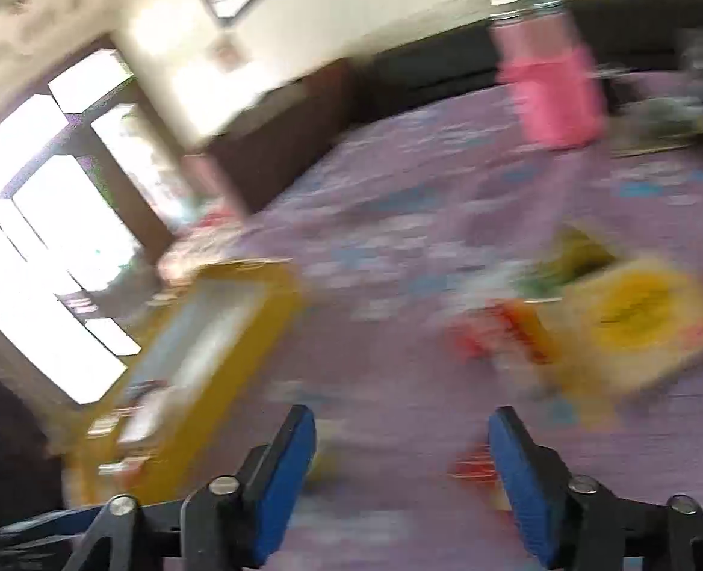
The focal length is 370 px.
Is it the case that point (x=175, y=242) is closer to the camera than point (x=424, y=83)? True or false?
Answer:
False
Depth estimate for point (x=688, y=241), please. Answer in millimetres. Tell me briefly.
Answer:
165 millimetres.
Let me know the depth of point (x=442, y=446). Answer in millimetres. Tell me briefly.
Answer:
Approximately 175 millimetres.
